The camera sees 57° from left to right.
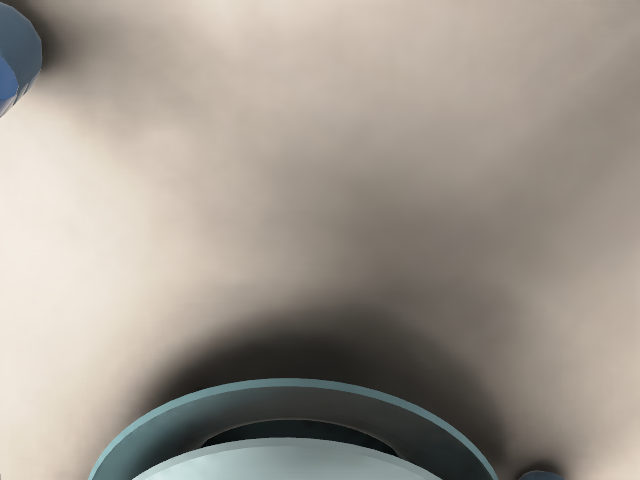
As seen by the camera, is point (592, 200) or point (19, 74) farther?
point (592, 200)

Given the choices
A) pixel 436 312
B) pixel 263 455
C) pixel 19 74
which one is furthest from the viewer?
pixel 436 312

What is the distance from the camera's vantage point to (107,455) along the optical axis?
13.7cm

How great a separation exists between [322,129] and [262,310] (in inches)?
1.89

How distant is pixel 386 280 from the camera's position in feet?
0.45

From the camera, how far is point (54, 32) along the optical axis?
11.2 centimetres

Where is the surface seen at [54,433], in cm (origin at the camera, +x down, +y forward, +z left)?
(5.4, 16.4, 7.4)

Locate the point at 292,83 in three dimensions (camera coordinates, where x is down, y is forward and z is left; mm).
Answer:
(-31, 116, 5)

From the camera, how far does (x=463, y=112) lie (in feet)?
0.39

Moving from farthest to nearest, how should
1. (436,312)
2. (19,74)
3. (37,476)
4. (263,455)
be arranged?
(37,476) → (436,312) → (263,455) → (19,74)

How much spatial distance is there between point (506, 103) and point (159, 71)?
69mm

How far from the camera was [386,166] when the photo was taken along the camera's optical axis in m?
0.12

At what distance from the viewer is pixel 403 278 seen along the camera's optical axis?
13.8cm

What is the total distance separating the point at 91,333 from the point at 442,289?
0.288 feet

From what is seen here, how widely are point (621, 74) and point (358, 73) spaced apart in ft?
0.17

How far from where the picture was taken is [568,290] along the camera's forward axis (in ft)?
0.46

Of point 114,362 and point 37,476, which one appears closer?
point 114,362

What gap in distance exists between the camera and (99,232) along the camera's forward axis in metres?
0.13

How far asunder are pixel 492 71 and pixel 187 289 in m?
0.08

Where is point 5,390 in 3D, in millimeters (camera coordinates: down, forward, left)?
(40, 156, 84)

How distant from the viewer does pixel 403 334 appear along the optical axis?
146mm

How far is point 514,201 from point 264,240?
2.21 inches

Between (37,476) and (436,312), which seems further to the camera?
(37,476)
